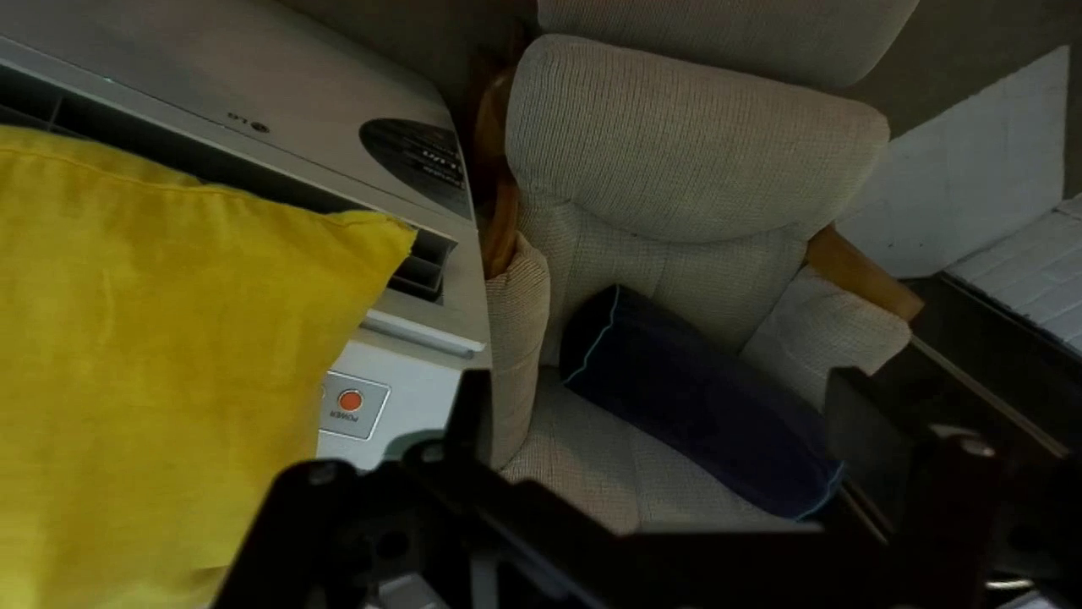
Direction check: does moving the long navy fabric cushion near (644, 366) to the orange power button mean going left or right in the image?
left
Is the long navy fabric cushion near (644, 366) narrow enough to fit between the fingers when they open to 230 millimeters? Reply YES or NO.
YES
compared to the orange power button, is the long navy fabric cushion near (644, 366) closer to or farther from the camera?
farther
